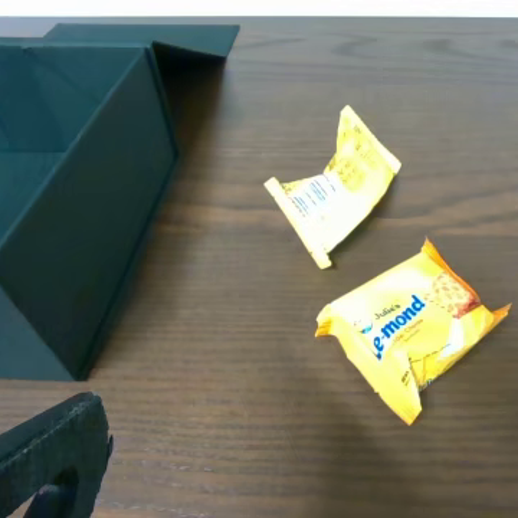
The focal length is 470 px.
Operator: Going 20 cm along the direction the fingers point: short of the yellow packet @ (412, 318) still? Yes or no?
Robot: No
Operator: Are the gripper and the yellow packet @ (412, 318) aligned to within 2.7 cm? Yes or no?
Robot: No
